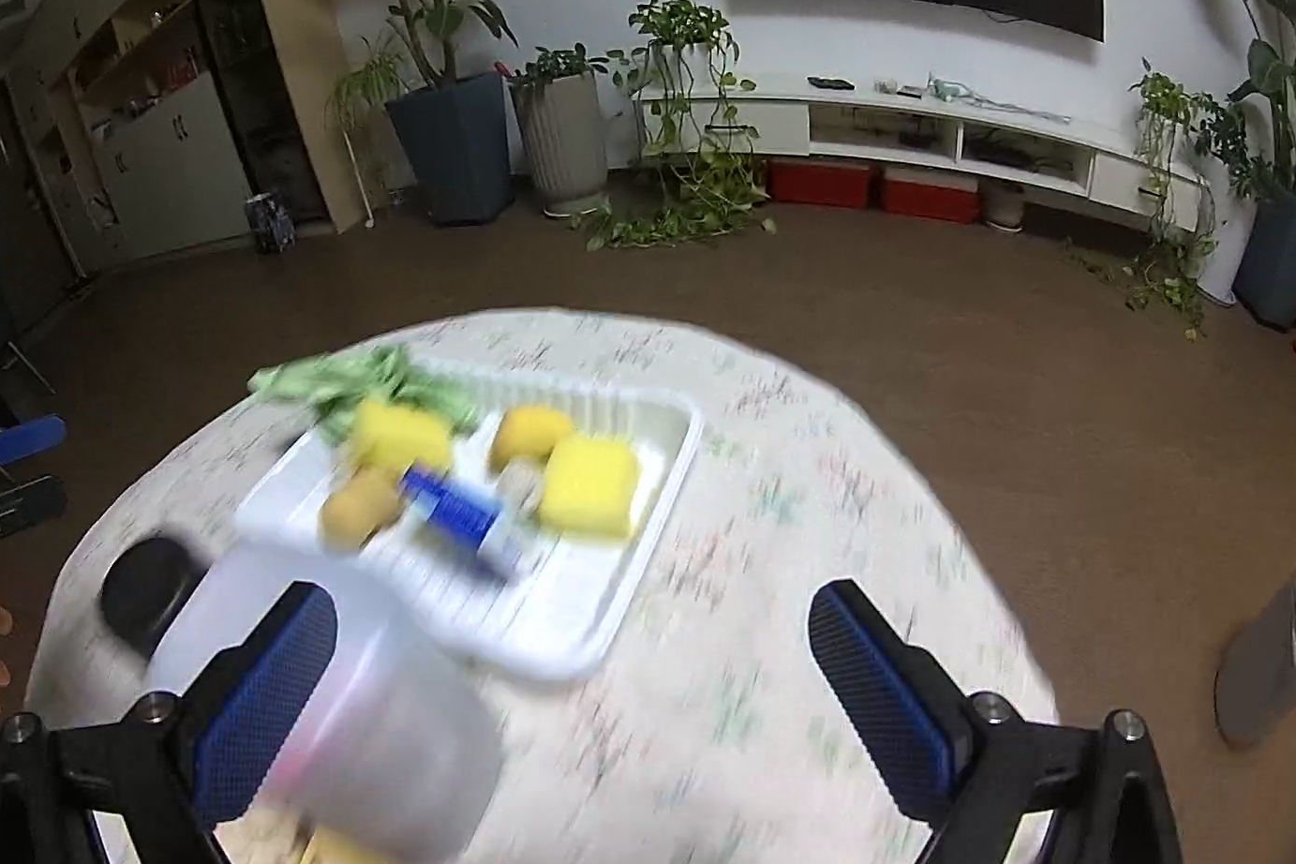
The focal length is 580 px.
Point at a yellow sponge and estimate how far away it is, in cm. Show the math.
Position in the image: (592, 475)
Endpoints: (544, 477), (634, 491)
Size in pixels = sqrt((634 - 544)^2 + (491 - 477)^2) = 91 px
True size: about 5.4 cm
Distance from the camera = focal length * true size / size in pixels = 580 * 5.4 / 91 = 34.4 cm
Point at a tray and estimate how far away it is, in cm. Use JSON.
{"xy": [550, 623], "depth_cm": 29.1}
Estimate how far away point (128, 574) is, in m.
0.208
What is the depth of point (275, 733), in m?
0.076
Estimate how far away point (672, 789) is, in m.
0.214
